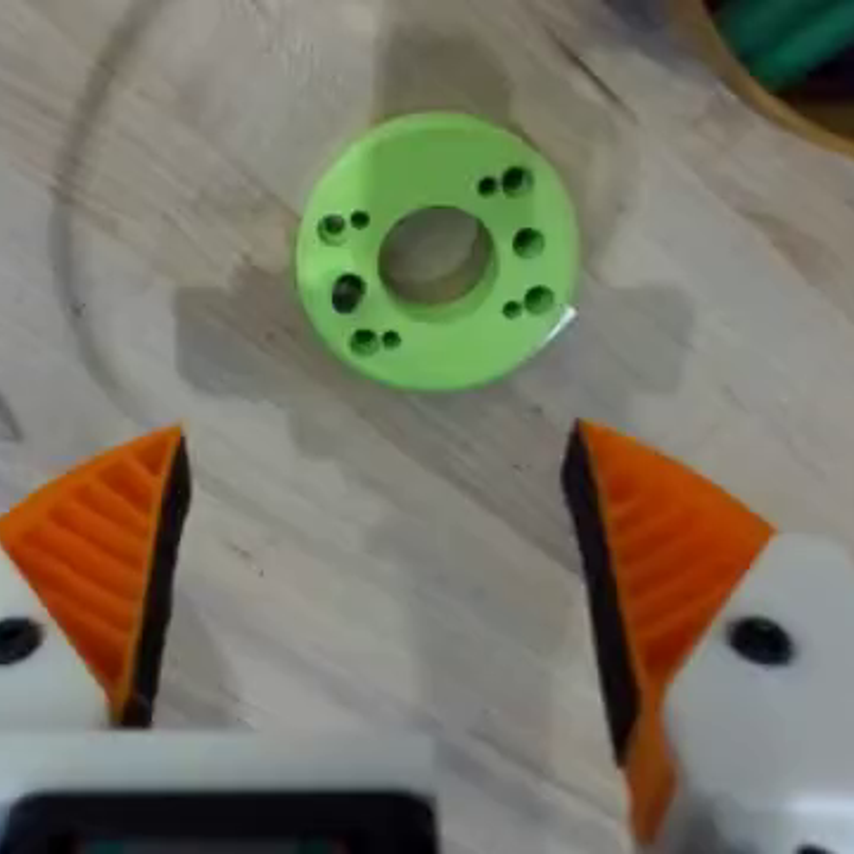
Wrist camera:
1. Find the true width of the green disc at (432, 162).
8.7cm.
2. So how far away from us is the green disc at (432, 162) in this picture?
25.9cm.
